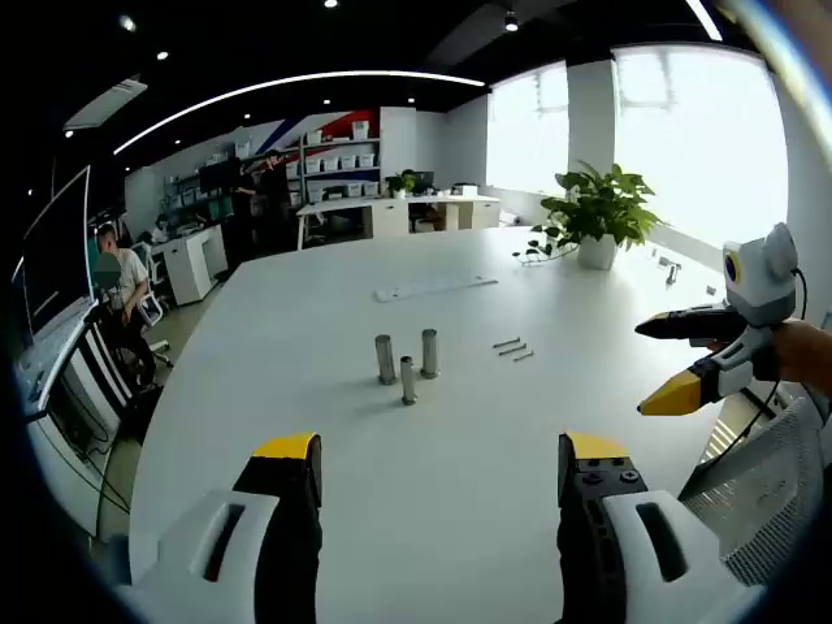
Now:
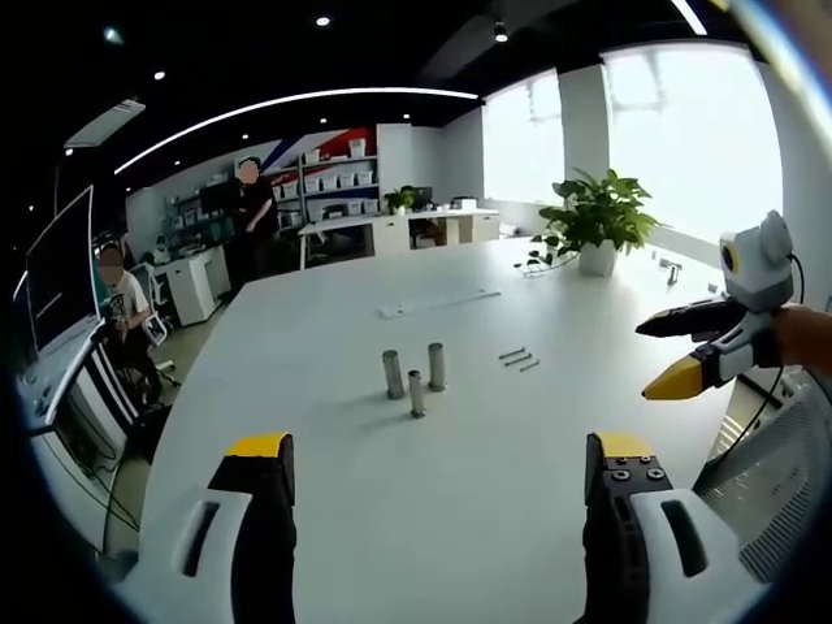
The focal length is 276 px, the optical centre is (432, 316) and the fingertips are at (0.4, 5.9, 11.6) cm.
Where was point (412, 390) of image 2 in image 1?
[404, 376]
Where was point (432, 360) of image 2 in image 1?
[425, 347]
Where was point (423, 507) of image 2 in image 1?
[412, 495]
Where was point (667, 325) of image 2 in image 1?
[666, 328]
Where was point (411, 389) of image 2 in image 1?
[402, 375]
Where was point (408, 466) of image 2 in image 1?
[399, 452]
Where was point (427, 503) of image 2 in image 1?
[416, 491]
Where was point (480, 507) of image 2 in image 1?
[469, 498]
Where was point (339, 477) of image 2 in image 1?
[332, 462]
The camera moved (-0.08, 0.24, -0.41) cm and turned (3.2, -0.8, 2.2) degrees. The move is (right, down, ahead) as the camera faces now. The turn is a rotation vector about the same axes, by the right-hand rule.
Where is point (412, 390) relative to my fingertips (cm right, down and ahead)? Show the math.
Match in image 1: (404, 376)
Lens distortion: small
Without the rotation = (404, 376) rotated by (-3.2, 0.8, -2.2) degrees = (410, 393)
Parallax in y = 393 - 390 = 3 px, too small to triangulate
Depth: about 30.8 cm
Right of the camera: about -2.3 cm
Down from the camera: about 8.4 cm
From the fingertips = (right, down, depth) - fingertips = (-2.3, 8.4, 30.8) - (0.4, 5.9, 11.6) = (-2.7, 2.5, 19.2) cm
If I closed now, would that point be between the fingertips? no
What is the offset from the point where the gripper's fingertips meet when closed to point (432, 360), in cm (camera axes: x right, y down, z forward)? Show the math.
Match in image 1: (425, 347)
Lens distortion: small
Without the rotation = (425, 347) rotated by (-3.2, 0.8, -2.2) degrees = (430, 363)
Parallax in y = 363 - 360 = 3 px, too small to triangulate
Depth: about 34.2 cm
Right of the camera = (x - centre x) * depth / focal length = (432 - 432) * 34.2 / 276 = 0.0 cm
Down from the camera = (y - centre y) * depth / focal length = (360 - 316) * 34.2 / 276 = 5.5 cm
From the fingertips = (right, down, depth) - fingertips = (0.0, 5.5, 34.2) - (0.4, 5.9, 11.6) = (-0.4, -0.4, 22.6) cm
If I closed now, would that point be between the fingertips? no
